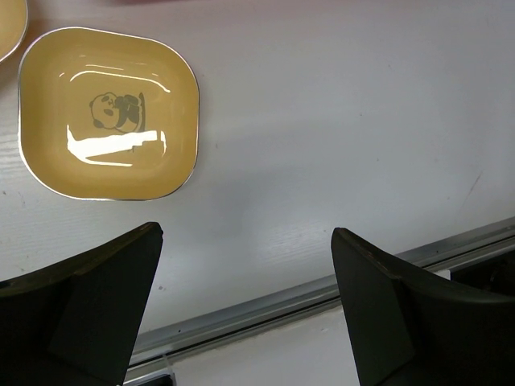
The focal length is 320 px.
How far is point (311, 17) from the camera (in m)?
0.351
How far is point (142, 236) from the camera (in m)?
0.127
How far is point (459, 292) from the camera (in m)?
0.071
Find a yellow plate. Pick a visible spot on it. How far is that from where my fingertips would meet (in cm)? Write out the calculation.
Where the fingertips would meet: pixel (244, 231), depth ≈ 14.9 cm
Yellow plate: pixel (109, 100), depth ≈ 29.4 cm
Ahead = object depth - fingertip depth = 29.4 - 14.9 = 14.5 cm
Right of the fingertips ≈ -13.2 cm
Down from the fingertips ≈ -10.7 cm
Total distance = √(ahead² + right² + down²) = √(14.5² + (-13.2)² + (-10.7)²) = 22.3 cm
